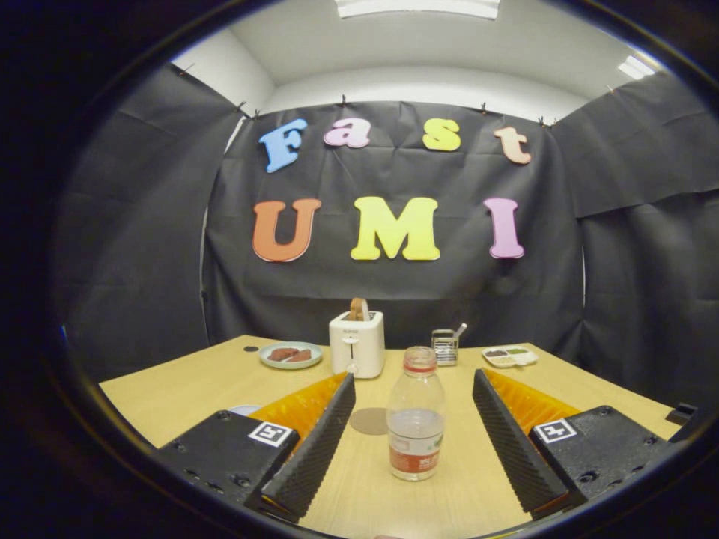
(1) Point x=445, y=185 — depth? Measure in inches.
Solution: 37.5 inches
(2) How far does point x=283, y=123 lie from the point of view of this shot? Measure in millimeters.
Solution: 1137 millimeters
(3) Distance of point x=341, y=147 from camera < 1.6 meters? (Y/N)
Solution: Y
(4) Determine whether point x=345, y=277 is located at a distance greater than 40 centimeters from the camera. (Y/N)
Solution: Y
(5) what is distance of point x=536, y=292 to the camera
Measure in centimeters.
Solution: 82.1 centimeters
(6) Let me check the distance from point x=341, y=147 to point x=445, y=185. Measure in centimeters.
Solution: 53.4 centimeters
